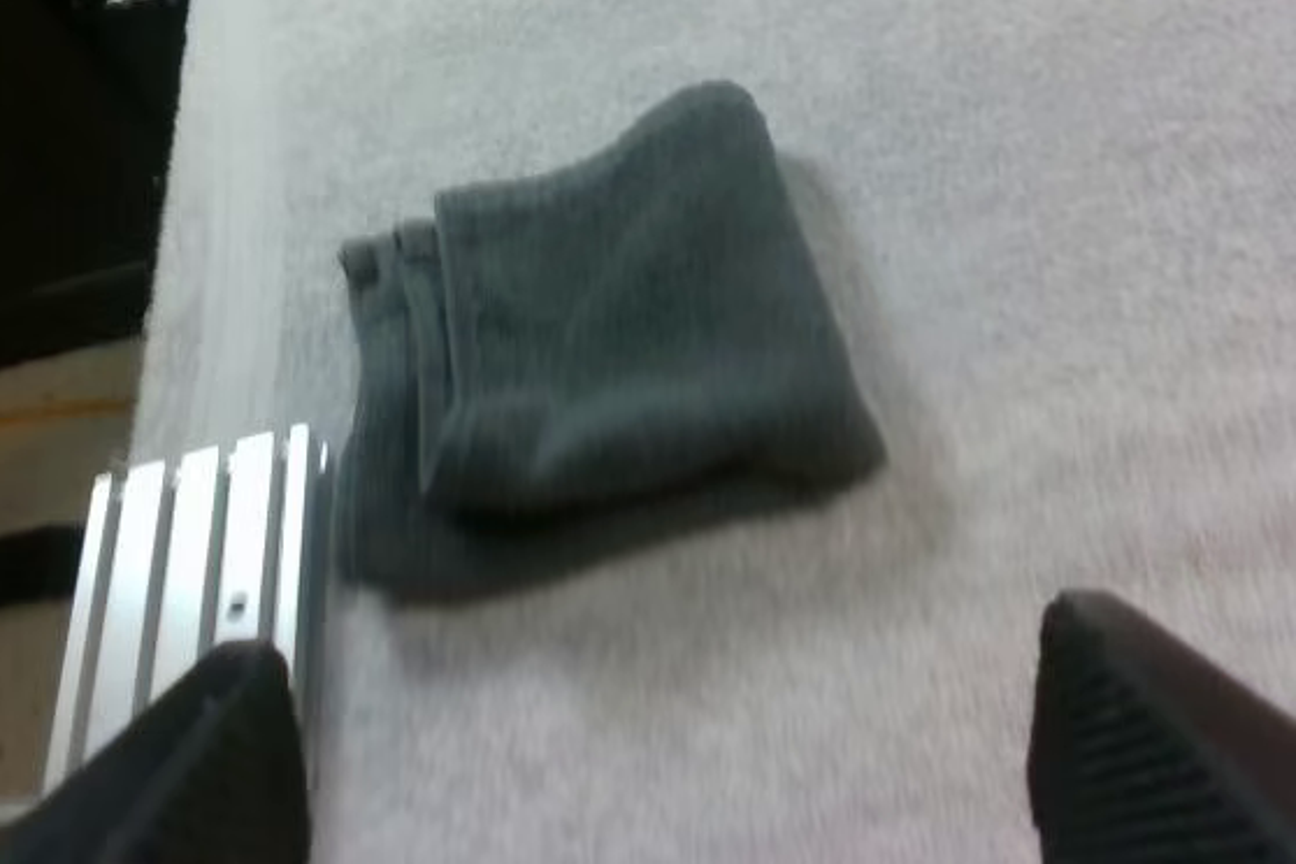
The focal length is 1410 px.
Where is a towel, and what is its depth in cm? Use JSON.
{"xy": [607, 370], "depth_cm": 41.1}
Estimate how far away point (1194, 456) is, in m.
0.361
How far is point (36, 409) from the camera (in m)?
1.445
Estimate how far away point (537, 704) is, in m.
0.376
